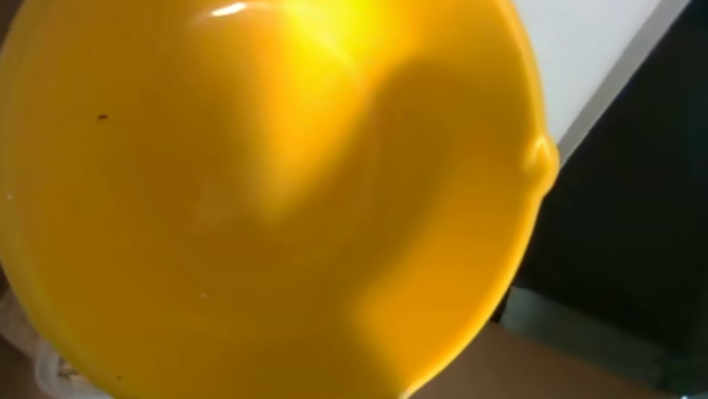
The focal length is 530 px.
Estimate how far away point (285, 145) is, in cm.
8.5
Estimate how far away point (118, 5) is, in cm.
7.5
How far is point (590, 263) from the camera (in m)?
1.33
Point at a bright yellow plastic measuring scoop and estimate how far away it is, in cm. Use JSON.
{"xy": [257, 168], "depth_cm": 8.6}
